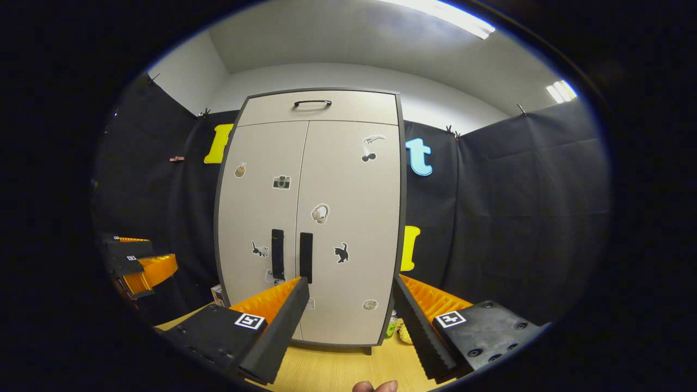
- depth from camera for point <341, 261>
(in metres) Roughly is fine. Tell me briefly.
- Around 0.42 m.
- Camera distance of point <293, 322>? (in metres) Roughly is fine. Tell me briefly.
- Close to 0.09 m.
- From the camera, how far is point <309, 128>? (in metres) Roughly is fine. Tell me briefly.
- Around 0.46 m.
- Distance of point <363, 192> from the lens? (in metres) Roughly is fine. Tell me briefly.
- Depth: 0.43 m.
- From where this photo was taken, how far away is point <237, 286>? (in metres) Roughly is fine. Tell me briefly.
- Approximately 0.41 m.
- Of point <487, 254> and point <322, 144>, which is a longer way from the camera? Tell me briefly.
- Point <487, 254> is further.
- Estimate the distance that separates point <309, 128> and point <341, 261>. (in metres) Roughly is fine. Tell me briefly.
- Estimated: 0.43 m.
